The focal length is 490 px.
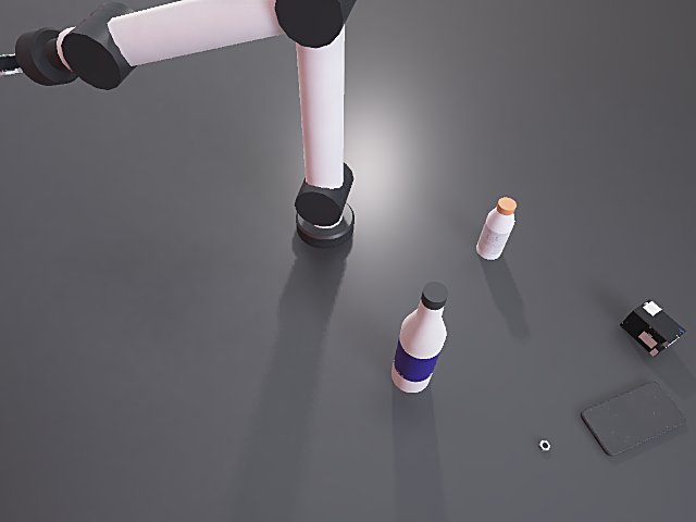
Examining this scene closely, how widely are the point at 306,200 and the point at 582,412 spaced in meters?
0.542

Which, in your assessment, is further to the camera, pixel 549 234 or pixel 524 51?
pixel 524 51

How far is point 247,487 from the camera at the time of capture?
66.3 cm

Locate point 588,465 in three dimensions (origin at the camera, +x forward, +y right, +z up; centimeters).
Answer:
(69.3, 33.9, -28.8)

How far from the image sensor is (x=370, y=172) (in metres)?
1.048

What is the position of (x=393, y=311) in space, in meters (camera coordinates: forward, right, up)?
(0.839, 0.077, -0.086)

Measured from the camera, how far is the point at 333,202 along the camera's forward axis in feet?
2.698

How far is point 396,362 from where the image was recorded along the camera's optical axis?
71.8 cm

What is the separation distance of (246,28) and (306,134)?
17.4cm

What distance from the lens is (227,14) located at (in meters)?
0.614

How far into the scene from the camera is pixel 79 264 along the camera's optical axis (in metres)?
0.879

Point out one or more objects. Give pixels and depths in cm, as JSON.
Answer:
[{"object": "box", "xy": [651, 327], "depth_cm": 77.9}, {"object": "bottle", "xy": [497, 230], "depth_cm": 85.0}]

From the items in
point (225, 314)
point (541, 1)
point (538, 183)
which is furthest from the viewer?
point (541, 1)

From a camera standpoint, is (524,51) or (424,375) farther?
(524,51)

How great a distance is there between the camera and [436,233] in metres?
0.949

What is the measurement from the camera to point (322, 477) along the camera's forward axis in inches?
26.52

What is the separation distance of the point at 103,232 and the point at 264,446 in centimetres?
51.9

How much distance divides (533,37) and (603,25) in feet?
0.792
